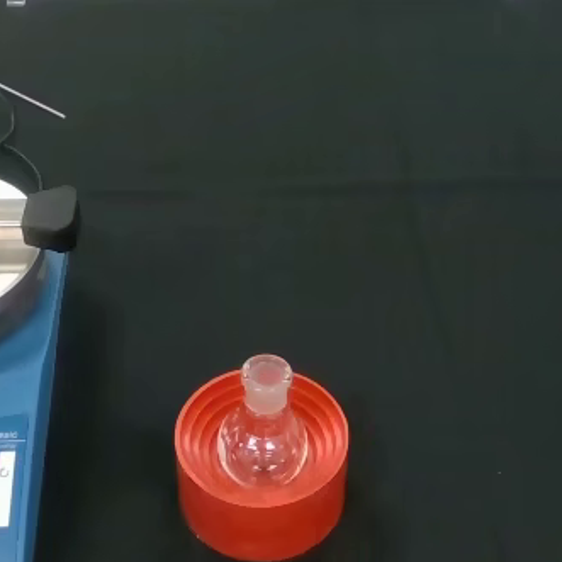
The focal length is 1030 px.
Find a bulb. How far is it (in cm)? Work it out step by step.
Position in the image: (264, 438)
Endpoints: (262, 355), (262, 486)
Apparent size = 486 − 355 = 131 px
Real size ≈ 7.1 cm
Depth = focal length × real size ÷ apparent size = 1030 × 7.1 ÷ 131 = 55.8 cm
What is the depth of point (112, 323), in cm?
68.8
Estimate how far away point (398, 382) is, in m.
0.651
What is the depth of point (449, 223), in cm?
77.1
